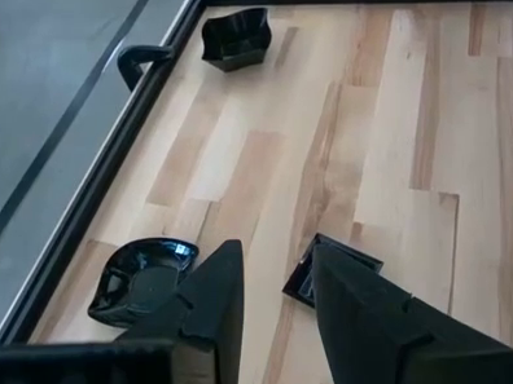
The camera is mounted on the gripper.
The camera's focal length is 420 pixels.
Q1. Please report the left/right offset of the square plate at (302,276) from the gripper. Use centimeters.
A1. 4.0 to the right

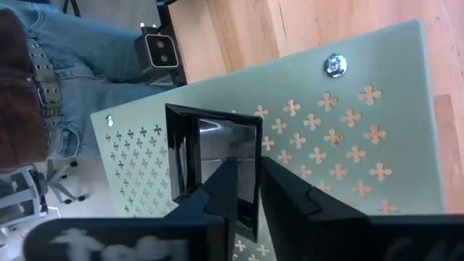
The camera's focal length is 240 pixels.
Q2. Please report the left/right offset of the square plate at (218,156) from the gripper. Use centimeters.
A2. 1.7 to the left

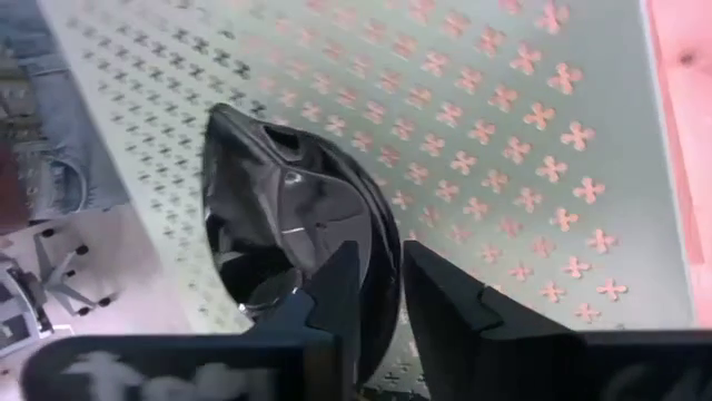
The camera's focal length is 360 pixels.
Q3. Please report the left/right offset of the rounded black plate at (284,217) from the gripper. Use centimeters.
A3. 3.6 to the left

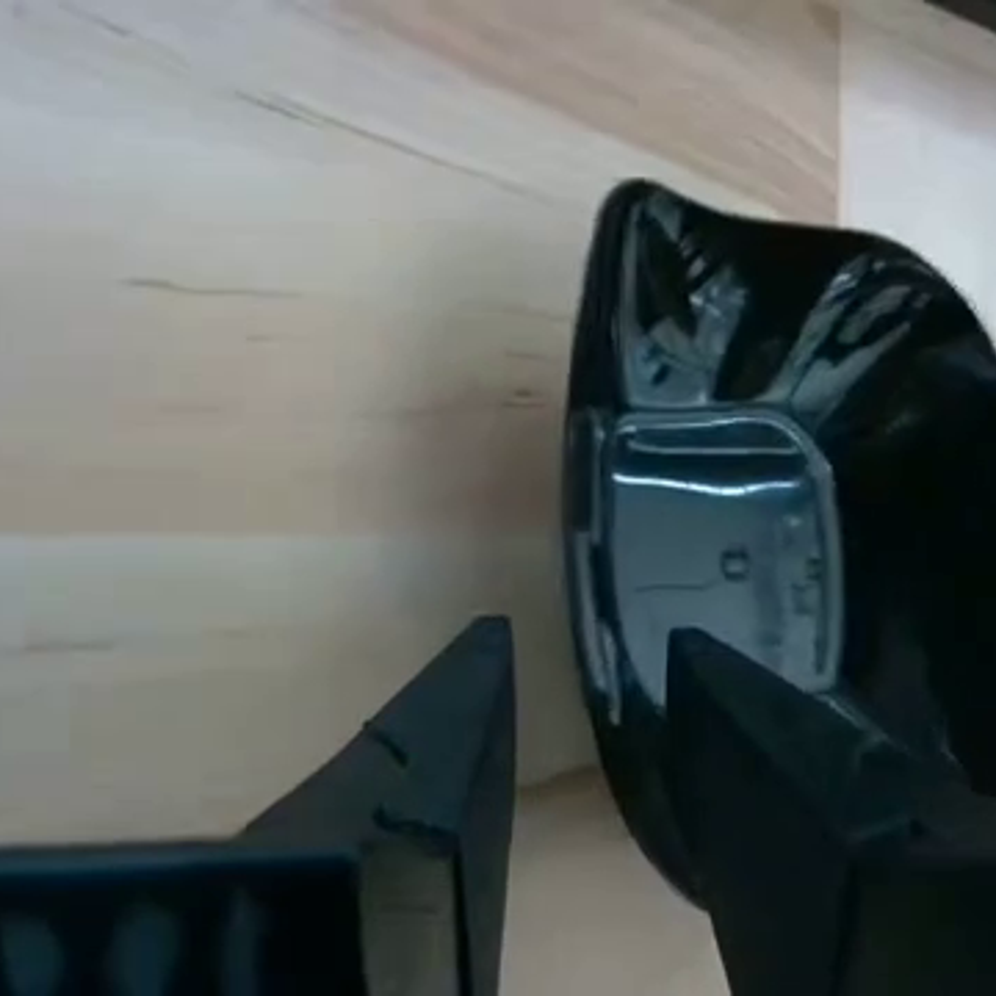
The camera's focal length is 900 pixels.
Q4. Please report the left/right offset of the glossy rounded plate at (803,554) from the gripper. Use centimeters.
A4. 2.8 to the right

